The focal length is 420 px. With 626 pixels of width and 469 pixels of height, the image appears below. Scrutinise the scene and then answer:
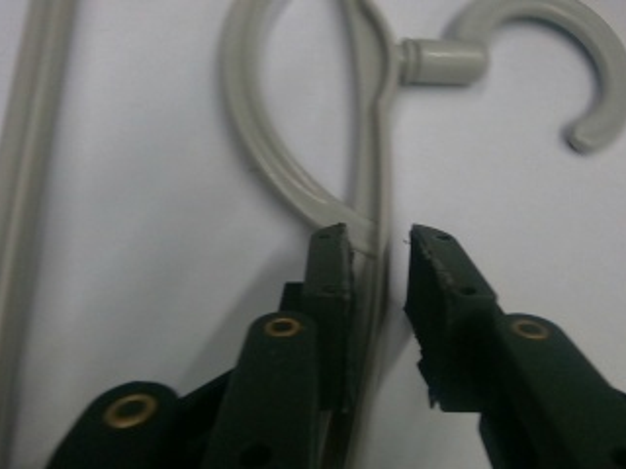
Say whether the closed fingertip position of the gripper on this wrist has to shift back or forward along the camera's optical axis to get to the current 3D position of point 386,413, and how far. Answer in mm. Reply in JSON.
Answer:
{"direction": "back", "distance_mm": 24}

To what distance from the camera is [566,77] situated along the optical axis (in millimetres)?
136

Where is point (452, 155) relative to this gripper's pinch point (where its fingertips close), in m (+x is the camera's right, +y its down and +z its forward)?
(0.021, -0.029, 0.004)

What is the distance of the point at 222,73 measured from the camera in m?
0.121

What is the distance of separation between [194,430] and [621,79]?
16.3 cm

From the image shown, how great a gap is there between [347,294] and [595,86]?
12.5cm

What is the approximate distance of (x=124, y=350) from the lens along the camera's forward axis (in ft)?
0.296

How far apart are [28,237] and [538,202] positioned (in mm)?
125

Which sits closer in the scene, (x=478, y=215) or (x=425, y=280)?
(x=425, y=280)

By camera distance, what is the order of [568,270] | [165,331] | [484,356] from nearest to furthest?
[484,356] < [165,331] < [568,270]

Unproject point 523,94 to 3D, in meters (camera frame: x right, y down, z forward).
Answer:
(0.067, -0.044, 0.129)

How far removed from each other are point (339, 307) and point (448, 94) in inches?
3.37

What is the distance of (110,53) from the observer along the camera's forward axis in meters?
0.124

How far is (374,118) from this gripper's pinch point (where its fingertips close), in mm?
38

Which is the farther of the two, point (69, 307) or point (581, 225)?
point (581, 225)

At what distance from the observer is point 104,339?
0.091 meters

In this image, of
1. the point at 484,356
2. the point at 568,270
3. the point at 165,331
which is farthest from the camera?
the point at 568,270

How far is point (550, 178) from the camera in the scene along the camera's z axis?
11.4cm

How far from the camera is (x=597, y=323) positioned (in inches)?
4.49

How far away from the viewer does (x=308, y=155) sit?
110 millimetres

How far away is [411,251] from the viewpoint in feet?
0.309

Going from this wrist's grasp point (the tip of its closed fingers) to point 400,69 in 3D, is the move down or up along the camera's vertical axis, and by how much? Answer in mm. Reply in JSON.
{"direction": "up", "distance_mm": 56}

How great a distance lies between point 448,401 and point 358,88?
0.085 m

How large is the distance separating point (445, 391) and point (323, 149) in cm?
6.6

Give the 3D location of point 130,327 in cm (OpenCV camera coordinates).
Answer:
(-3.8, 2.0, 9.2)

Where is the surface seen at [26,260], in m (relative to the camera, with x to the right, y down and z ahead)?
(-0.063, 0.006, 0.097)
